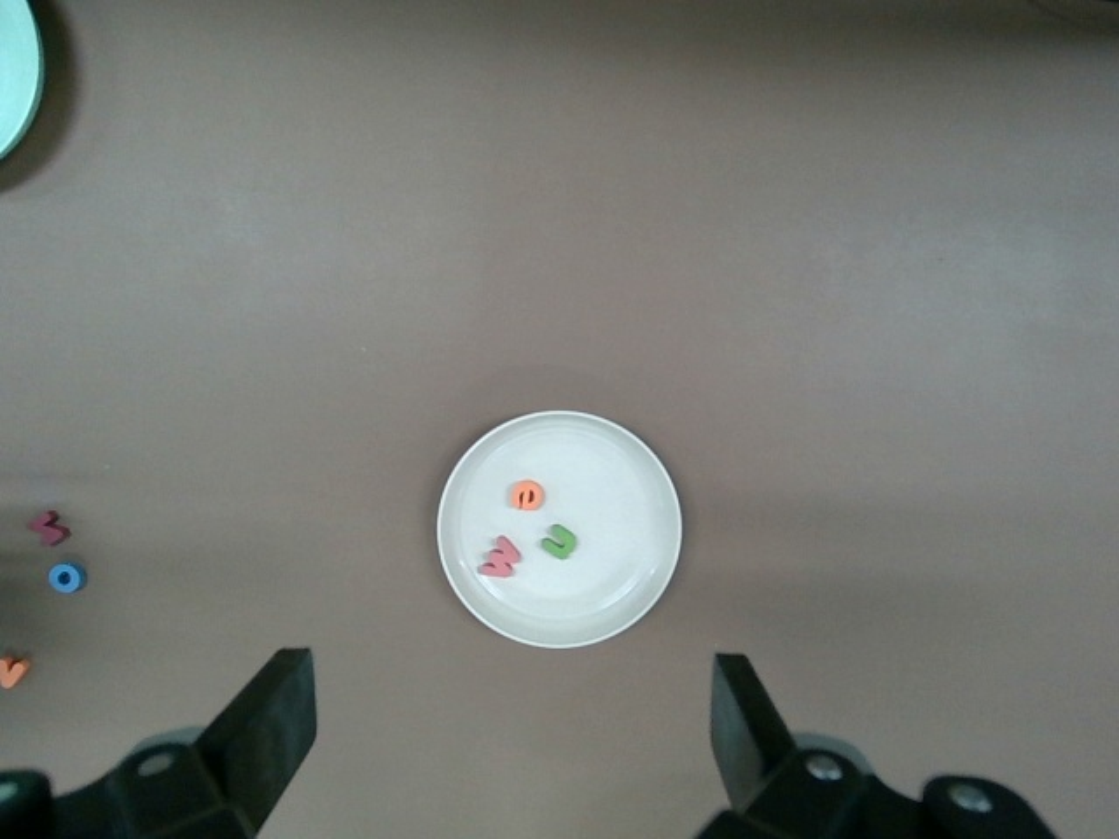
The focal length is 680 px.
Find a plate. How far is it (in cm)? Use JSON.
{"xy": [604, 481], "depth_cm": 56.3}
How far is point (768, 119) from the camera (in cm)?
53.6
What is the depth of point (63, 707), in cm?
58.6
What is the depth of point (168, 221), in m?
0.538
